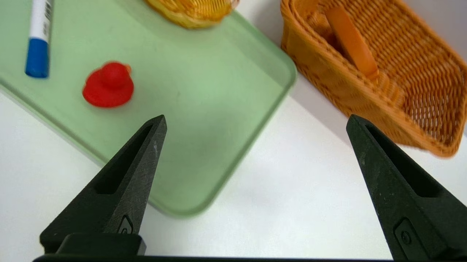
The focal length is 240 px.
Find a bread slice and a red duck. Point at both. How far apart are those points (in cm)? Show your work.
Bread slice: at (351, 39), depth ~ 26.9 cm
Red duck: at (108, 84), depth ~ 23.1 cm
Gap in the image plane ~ 26.4 cm
Depth gap = 26.9 - 23.1 = 3.8 cm
Straight-line distance = sqrt(gap in the image plane**2 + depth gap**2) = sqrt(26.4**2 + 3.8**2) = 26.7 cm
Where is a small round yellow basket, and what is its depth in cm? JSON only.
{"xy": [191, 11], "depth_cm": 30.7}
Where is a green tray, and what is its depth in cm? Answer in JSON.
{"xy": [204, 94], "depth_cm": 29.7}
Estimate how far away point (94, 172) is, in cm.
23.5
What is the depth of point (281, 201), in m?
0.291
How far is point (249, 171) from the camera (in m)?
0.289
